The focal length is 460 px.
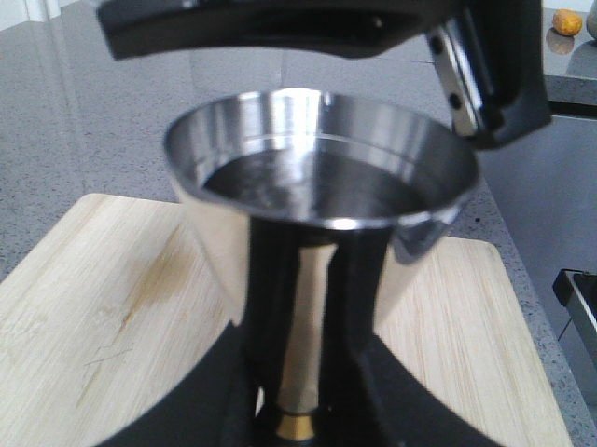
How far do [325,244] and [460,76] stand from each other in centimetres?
7.2

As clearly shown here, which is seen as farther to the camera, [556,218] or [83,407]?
[556,218]

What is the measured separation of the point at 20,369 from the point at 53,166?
0.215 meters

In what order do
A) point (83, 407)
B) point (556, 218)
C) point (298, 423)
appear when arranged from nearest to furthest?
point (298, 423) → point (83, 407) → point (556, 218)

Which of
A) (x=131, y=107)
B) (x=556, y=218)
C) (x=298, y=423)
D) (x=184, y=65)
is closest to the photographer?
(x=298, y=423)

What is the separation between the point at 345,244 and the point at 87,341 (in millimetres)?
195

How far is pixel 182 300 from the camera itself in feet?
0.791

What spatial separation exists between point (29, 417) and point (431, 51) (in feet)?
0.654

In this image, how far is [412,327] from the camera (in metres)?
0.237

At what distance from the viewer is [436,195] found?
10.0 centimetres

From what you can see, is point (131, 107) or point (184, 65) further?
point (184, 65)

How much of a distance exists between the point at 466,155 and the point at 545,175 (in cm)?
79.1

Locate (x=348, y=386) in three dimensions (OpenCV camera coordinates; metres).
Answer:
(0.009, 0.034, 0.088)

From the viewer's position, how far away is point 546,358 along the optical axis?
24.9cm

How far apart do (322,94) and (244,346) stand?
2.51 inches

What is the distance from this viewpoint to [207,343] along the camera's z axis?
220 mm

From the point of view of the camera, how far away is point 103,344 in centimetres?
21.5

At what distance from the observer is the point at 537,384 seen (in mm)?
215

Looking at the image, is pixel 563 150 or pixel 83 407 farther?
pixel 563 150

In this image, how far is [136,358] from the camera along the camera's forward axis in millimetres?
210

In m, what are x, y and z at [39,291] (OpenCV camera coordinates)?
(-0.134, 0.045, 0.240)

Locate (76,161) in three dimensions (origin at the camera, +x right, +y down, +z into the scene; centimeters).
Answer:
(-18.3, -3.6, 38.3)

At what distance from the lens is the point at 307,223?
0.197 feet
